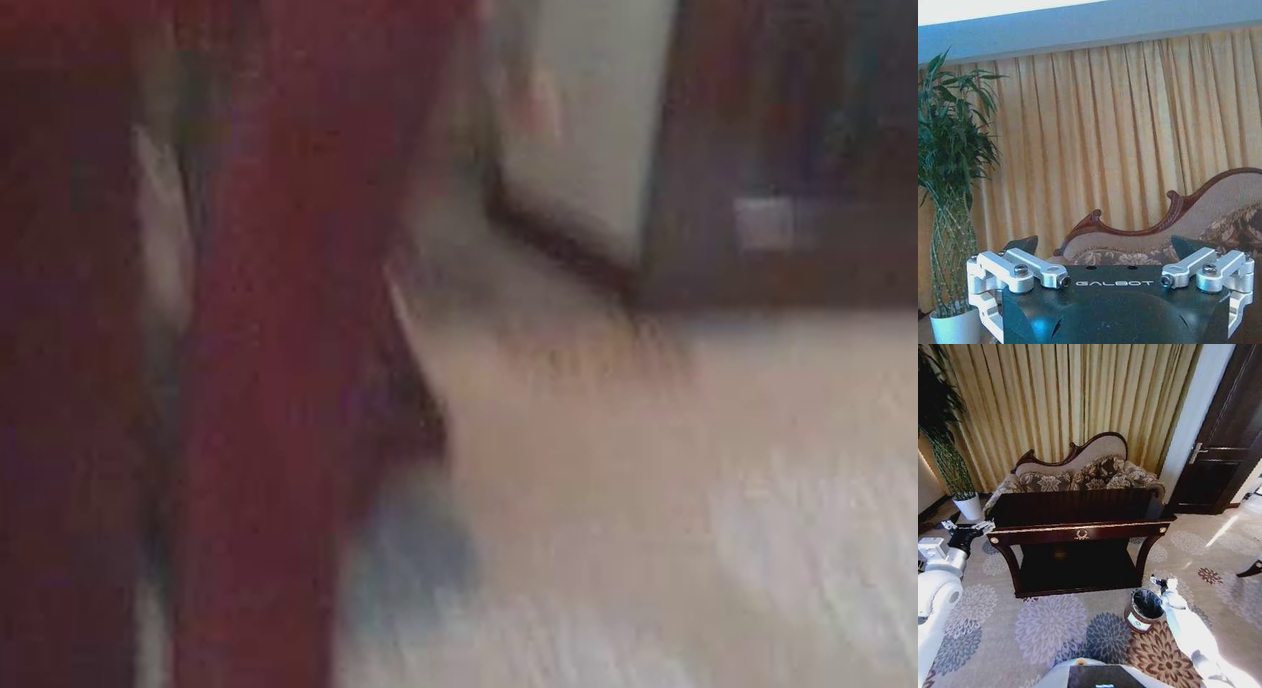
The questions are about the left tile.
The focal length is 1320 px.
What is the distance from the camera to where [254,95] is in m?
0.386

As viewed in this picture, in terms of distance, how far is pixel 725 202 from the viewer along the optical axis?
76.73 inches

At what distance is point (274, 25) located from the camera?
0.373 meters

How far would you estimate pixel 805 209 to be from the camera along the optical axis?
6.520ft
